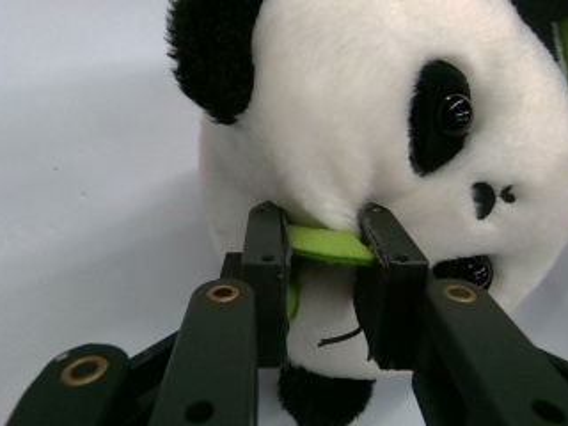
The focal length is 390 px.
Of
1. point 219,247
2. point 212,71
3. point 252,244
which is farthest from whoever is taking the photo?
point 219,247

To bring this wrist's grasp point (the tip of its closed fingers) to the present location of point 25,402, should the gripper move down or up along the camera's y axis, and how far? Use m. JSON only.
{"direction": "down", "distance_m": 0.018}

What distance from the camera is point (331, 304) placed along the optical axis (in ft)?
0.335

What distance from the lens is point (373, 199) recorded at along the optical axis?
10.2cm

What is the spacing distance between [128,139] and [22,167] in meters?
0.043

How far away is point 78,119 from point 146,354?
0.449 ft

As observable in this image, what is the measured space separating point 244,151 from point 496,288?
8.2cm

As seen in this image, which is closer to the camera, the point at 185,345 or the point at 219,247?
the point at 185,345

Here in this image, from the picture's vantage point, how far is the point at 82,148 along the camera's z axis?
16.3cm

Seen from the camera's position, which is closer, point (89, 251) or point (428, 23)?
point (428, 23)

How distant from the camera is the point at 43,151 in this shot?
156 mm

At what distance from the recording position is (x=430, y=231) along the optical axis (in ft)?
0.327

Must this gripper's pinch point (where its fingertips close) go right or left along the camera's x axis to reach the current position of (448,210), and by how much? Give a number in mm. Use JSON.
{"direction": "right", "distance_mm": 39}

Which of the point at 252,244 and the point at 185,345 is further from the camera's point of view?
the point at 252,244

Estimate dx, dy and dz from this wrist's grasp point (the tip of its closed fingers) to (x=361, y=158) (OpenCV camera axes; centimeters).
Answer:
(1.3, -2.4, 0.1)

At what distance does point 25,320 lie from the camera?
12.5cm

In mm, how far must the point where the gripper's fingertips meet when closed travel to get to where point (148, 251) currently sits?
75

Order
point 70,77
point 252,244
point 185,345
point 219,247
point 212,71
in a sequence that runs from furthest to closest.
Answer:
point 70,77
point 219,247
point 212,71
point 252,244
point 185,345

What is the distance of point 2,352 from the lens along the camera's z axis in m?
0.119

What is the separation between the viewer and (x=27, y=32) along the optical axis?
0.593 feet

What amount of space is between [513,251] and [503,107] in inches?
1.64

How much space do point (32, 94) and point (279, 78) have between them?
0.124 meters

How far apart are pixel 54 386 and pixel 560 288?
0.283 metres

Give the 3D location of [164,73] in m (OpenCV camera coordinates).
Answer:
(-0.063, -0.073, 0.201)

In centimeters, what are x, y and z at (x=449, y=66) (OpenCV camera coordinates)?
(4.8, -4.2, 11.1)

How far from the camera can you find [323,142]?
112 millimetres

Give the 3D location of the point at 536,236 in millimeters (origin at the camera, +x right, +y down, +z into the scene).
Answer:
(79, 7, 119)
